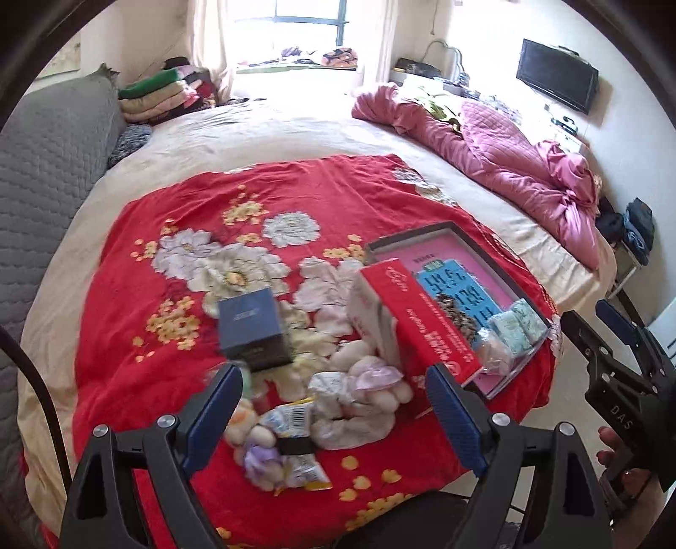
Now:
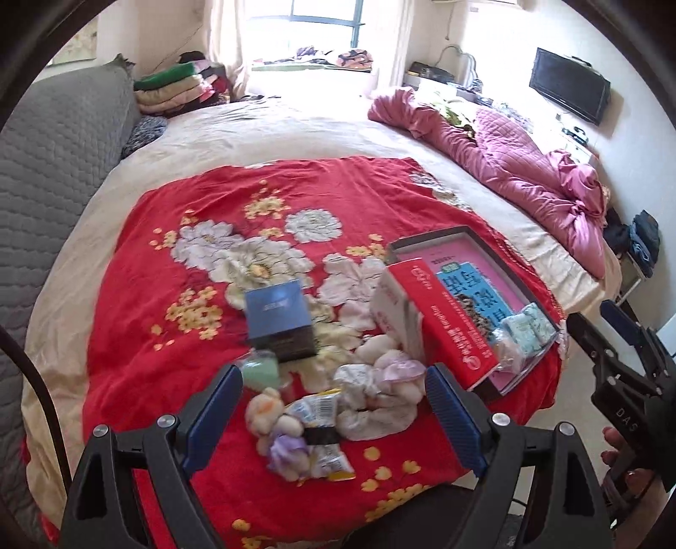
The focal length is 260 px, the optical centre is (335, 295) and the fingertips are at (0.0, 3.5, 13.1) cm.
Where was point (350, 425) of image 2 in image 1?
[325, 434]
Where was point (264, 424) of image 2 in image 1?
[238, 434]
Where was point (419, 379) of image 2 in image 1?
[395, 386]
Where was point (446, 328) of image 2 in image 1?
[422, 332]
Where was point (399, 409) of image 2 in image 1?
[376, 417]
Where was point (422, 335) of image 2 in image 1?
[397, 341]
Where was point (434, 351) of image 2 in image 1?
[410, 357]
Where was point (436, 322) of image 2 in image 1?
[411, 327]
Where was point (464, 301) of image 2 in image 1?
[444, 302]
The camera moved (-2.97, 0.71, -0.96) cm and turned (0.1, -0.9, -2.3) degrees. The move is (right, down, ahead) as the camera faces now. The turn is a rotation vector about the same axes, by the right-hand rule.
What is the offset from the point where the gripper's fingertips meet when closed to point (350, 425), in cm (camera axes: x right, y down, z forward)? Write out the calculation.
In image 1: (325, 434)
Lens distortion: too large to triangulate
Depth by eye: about 26.1 cm
Right of the camera: about 1.7 cm
Down from the camera: about 14.3 cm
From the fingertips = (right, down, depth) - fingertips = (1.7, 14.3, 26.1) - (0.0, 3.5, 13.1) = (1.7, 10.8, 13.0) cm
Between the fingers? no
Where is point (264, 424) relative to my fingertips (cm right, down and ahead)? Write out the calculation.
In image 1: (238, 434)
Lens distortion: too large to triangulate
Depth by eye: about 23.5 cm
Right of the camera: about -7.2 cm
Down from the camera: about 13.1 cm
From the fingertips = (right, down, depth) - fingertips = (-7.2, 13.1, 23.5) - (0.0, 3.5, 13.1) = (-7.2, 9.6, 10.4) cm
Between the fingers? no
